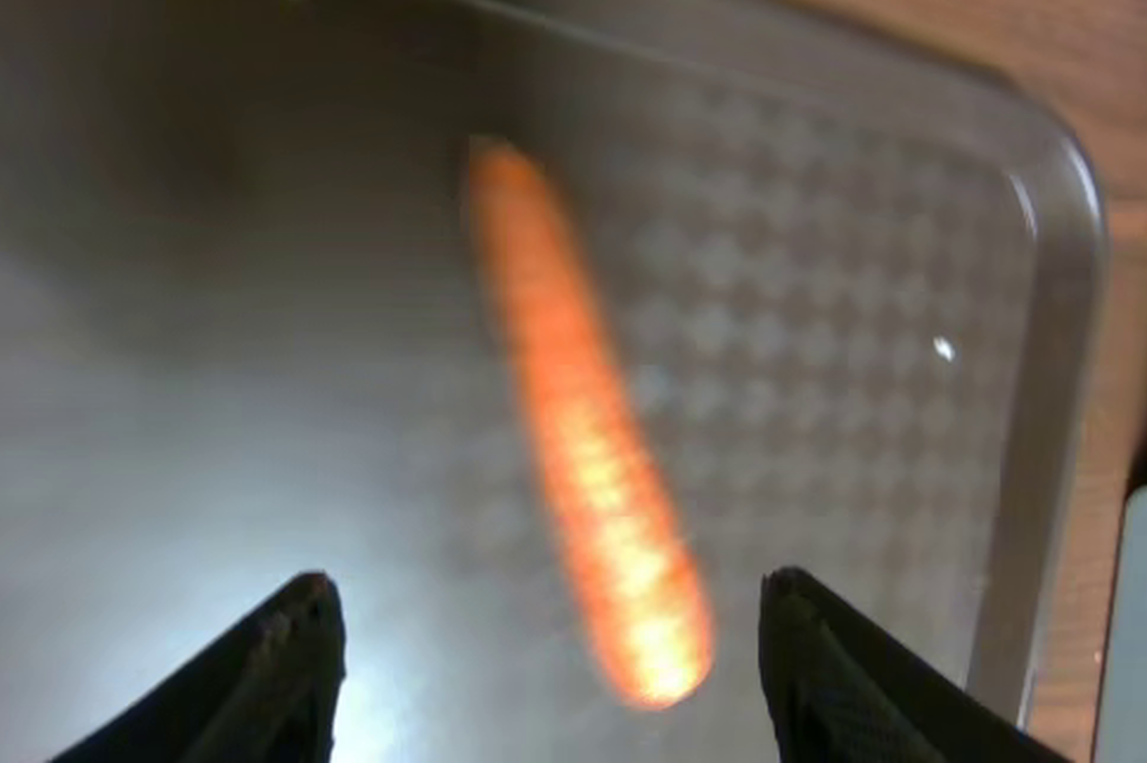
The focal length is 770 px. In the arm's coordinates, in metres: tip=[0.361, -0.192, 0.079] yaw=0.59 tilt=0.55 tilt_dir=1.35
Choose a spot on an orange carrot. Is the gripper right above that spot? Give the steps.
Orange carrot: pixel (631, 569)
Going straight down, the gripper lands at: (394, 459)
Error right in the picture ≈ 0.048 m
Error up in the picture ≈ -0.024 m
Picture right, in the arm's axes = (cos(yaw), sin(yaw)) = (cos(0.59), sin(0.59)) = (0.831, 0.556)
Picture up, in the arm's axes = (-sin(yaw), cos(yaw)) = (-0.556, 0.831)
Move = error right × picture right + error up × picture up = 0.048 × (0.831, 0.556) + (-0.024) × (-0.556, 0.831) = (0.053, 0.007) m
New position = tip + move = (0.361, -0.192) + (0.053, 0.007) = (0.414, -0.185) m
Length of the move = √(0.053² + 0.007²) = 0.053 m
Lined up (within 0.02 m)? 0.053 ≥ 0.02, so no
